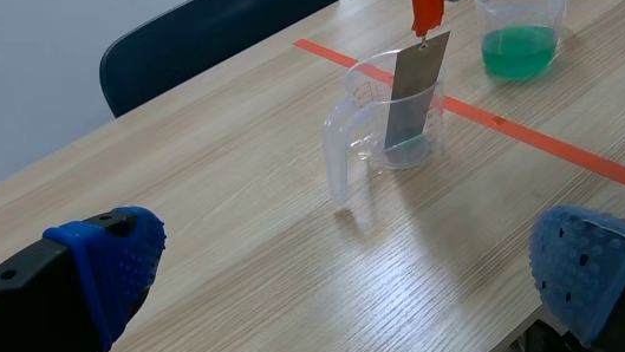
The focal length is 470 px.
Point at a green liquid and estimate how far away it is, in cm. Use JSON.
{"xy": [518, 52], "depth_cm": 48.3}
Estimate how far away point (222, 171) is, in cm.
52.0
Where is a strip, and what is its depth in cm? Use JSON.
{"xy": [560, 149], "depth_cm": 41.1}
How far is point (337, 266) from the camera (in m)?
0.38
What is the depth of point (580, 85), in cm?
46.8
